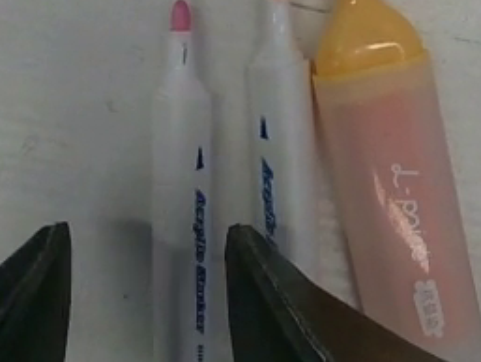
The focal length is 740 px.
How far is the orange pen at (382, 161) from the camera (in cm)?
14.8
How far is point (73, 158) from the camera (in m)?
0.165
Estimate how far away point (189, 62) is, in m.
0.159
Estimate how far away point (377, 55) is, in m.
0.145
